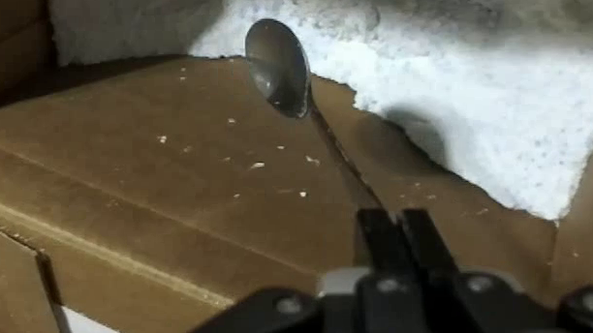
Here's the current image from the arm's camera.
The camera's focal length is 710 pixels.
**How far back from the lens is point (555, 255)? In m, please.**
0.315 meters

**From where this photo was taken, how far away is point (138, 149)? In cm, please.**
34.9 centimeters

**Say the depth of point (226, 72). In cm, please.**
42.2 centimeters

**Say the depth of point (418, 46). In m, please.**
0.394 meters

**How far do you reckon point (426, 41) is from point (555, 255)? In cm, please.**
13.8 centimeters

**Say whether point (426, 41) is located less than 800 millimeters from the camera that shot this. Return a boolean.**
true

